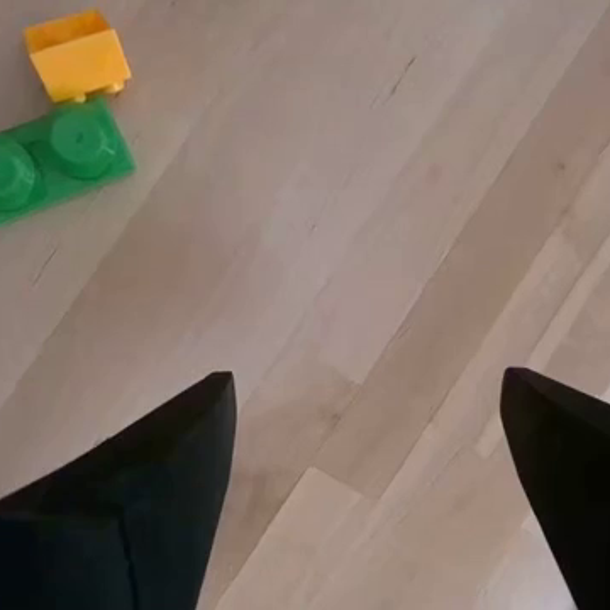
[request] Side offset from my fingertips to the green brick?
1: right by 11 centimeters
2: left by 11 centimeters
[reply] 2
[request] How far is it from the fingertips to the yellow block?
1: 17 centimeters
2: 36 centimeters
[reply] 1
[request] How far above or below the gripper's pointing line is the green brick in the wrist camera image?
1: up by 3 centimeters
2: down by 3 centimeters
[reply] 1
